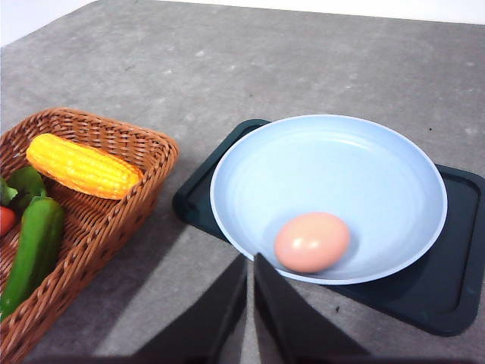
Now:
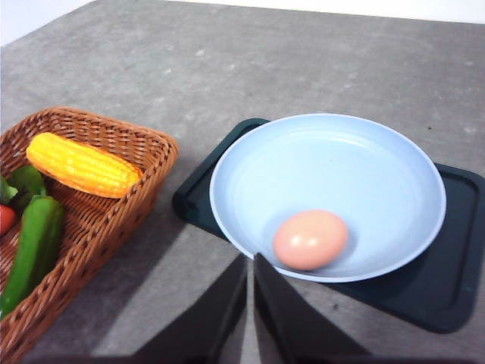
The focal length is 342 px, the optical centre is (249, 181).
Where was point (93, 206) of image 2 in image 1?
[93, 207]
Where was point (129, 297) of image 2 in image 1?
[130, 299]
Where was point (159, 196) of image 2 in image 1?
[159, 198]
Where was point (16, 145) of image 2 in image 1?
[16, 146]
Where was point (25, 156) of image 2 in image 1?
[25, 157]
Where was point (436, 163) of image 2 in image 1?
[436, 164]
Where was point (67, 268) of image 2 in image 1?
[66, 270]
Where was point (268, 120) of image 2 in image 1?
[269, 121]
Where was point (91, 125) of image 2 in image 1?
[91, 126]
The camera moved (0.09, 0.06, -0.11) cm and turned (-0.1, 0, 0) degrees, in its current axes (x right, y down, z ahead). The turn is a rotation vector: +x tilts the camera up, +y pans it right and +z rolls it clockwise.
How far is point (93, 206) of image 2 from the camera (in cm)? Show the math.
Match in image 1: (93, 207)
Lens distortion: small
With the camera's turn undone = (93, 207) rotated by (0.1, 0, 0) degrees = (93, 206)
Shift in x = 93 − 93 = 0 px, too small to triangulate
Depth ≈ 33.6 cm
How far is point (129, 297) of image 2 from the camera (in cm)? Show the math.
Match in image 1: (130, 299)
Lens distortion: small
With the camera's turn undone = (130, 299) rotated by (0.1, 0, 0) degrees = (130, 298)
Shift in x = 130 − 129 = 1 px, too small to triangulate
Depth ≈ 27.8 cm
